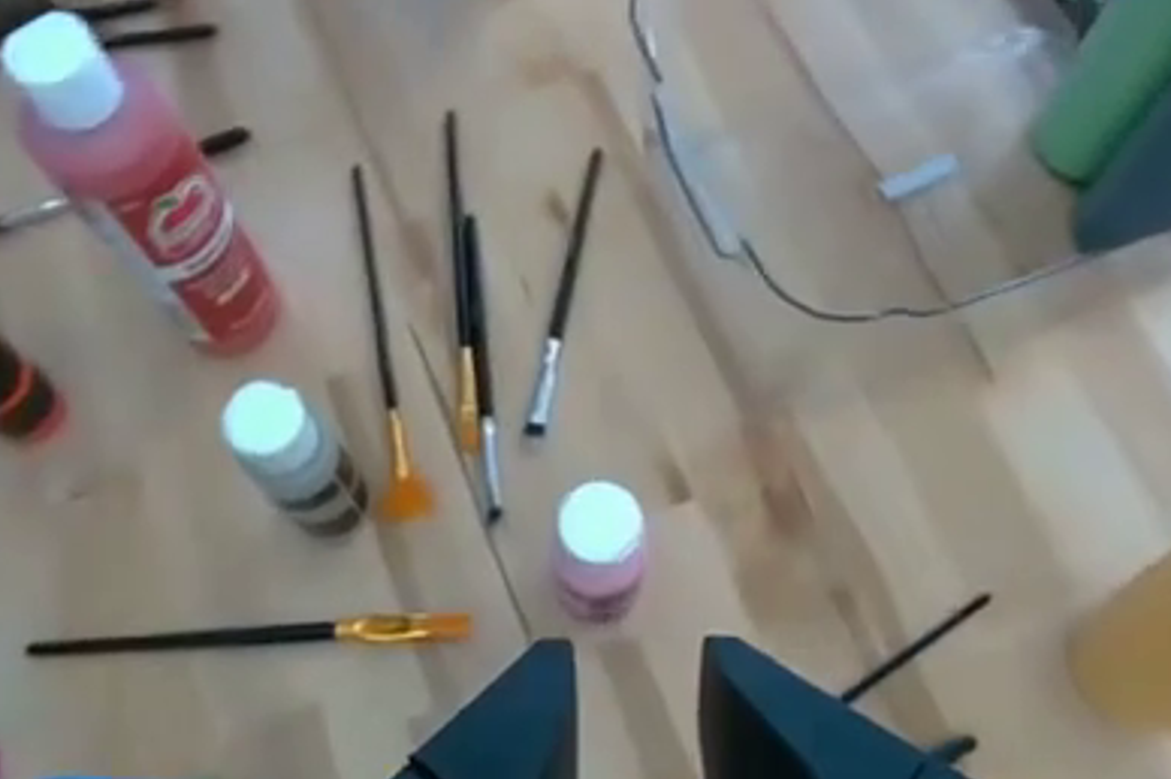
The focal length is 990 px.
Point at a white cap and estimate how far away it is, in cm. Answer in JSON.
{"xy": [58, 61], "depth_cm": 29.4}
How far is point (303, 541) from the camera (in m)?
0.41
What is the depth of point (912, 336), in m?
0.44
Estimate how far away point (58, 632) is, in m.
0.41
